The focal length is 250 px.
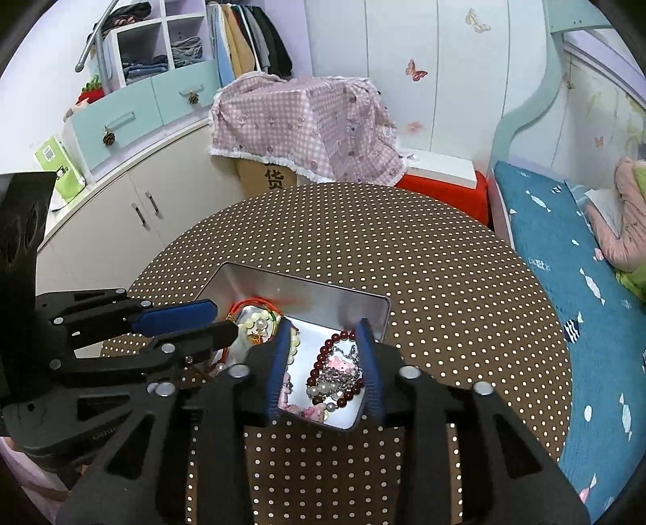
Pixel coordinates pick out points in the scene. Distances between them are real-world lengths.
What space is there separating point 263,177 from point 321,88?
1.546ft

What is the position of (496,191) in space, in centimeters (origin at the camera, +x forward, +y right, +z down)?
(97.7, 85.7, -35.6)

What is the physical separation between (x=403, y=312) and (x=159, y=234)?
0.95 metres

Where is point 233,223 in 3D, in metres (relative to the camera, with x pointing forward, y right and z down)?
(0.364, -0.138, -0.061)

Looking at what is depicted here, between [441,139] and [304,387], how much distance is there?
1.49 metres

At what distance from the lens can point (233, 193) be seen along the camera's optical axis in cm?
114.3

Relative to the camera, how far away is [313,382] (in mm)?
184

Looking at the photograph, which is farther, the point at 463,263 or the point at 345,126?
the point at 345,126

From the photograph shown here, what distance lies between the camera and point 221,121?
883mm

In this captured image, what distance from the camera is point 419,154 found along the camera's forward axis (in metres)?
1.27

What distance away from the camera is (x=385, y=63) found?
3.346ft

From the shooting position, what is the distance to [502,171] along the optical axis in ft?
3.30

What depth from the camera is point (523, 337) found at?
184 mm

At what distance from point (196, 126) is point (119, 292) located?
39.50 inches

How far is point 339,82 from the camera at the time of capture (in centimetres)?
87.6

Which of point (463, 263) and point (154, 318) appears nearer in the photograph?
point (154, 318)

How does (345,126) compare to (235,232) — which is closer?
(235,232)

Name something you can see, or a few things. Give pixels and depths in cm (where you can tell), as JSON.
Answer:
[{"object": "dark red bead bracelet", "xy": [323, 351]}, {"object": "silver metal box", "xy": [307, 289], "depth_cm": 18.7}, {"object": "silver chain", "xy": [337, 374]}, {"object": "cardboard box", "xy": [259, 177], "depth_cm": 107.4}]
